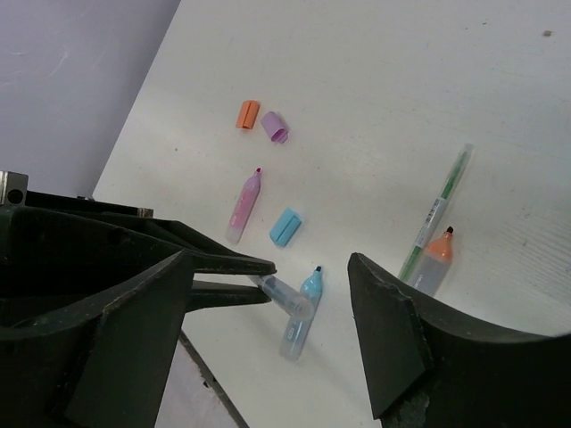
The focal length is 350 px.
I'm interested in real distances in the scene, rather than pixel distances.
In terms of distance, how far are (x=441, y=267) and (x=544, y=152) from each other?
0.122m

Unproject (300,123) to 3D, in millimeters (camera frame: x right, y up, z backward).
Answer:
(18, 123, -448)

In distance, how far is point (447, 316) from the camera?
0.080 m

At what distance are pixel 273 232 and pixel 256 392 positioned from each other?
185mm

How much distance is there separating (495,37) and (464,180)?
0.138 metres

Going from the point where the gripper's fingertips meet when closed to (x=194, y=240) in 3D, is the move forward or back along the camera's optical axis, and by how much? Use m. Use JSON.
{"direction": "forward", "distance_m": 0.066}

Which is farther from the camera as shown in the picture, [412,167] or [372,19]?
[372,19]

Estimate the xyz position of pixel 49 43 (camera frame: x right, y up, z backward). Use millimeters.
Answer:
(-461, 343, -673)

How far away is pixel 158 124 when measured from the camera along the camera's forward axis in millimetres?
683

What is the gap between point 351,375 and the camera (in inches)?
13.18

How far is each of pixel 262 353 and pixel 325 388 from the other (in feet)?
0.289

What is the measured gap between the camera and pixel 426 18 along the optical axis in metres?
0.367

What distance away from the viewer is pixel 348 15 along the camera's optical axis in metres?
0.436

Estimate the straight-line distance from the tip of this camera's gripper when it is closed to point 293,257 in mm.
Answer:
262

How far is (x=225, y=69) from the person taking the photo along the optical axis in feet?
1.905

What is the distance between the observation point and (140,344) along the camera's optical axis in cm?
9.5

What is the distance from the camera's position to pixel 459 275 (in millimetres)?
295

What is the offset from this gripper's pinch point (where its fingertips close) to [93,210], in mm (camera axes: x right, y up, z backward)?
(-100, 21, -41)

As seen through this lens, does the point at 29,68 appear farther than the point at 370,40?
Yes

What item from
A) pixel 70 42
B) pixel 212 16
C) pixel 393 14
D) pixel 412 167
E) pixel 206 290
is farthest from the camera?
pixel 70 42

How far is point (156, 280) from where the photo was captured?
0.350 ft

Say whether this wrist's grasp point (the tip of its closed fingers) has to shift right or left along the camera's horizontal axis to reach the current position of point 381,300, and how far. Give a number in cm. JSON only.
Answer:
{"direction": "right", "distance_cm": 3.4}

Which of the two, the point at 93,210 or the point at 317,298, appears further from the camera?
the point at 317,298

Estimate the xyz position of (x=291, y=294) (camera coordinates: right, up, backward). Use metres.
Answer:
(0.003, -0.039, -0.182)

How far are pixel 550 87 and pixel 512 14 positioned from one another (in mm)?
85

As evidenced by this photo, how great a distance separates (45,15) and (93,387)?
2.708 ft

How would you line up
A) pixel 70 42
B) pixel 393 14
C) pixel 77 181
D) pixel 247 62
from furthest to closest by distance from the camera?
pixel 77 181, pixel 70 42, pixel 247 62, pixel 393 14
